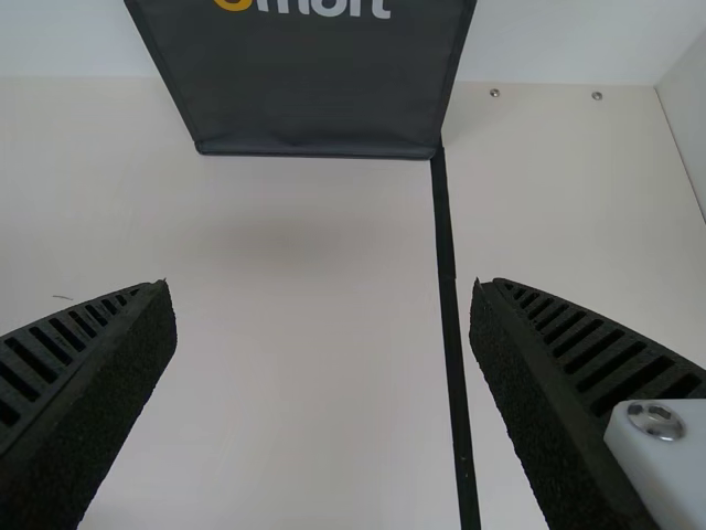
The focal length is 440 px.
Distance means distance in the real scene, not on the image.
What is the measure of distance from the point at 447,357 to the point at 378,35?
0.309 metres

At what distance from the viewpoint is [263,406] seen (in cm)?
41.2

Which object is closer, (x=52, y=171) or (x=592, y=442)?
(x=592, y=442)

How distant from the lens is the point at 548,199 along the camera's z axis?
0.515m

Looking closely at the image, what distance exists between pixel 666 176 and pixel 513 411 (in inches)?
23.05

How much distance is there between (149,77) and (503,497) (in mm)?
651

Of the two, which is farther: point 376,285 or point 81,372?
point 376,285

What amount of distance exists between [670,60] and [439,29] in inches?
15.10

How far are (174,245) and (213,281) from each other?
64 mm

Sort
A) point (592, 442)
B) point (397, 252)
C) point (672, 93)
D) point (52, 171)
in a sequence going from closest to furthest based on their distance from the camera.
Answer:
point (592, 442)
point (397, 252)
point (52, 171)
point (672, 93)

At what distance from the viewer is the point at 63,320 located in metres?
0.088

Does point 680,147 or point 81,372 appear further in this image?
point 680,147

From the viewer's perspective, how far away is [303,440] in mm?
400

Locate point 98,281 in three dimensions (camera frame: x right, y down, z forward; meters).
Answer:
(-0.274, 0.018, 0.462)

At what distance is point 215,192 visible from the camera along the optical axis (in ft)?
1.677

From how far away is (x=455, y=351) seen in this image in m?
0.436

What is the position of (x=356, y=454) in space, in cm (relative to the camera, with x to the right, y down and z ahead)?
(0.3, 17.4, 39.6)

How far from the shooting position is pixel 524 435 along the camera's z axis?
83 mm

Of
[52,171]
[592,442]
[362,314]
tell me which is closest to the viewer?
[592,442]

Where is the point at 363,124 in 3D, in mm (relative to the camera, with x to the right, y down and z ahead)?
(11, -159, 490)

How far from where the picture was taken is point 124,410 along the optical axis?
0.087 meters

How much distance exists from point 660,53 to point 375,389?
0.554 m

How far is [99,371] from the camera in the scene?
7.9 centimetres
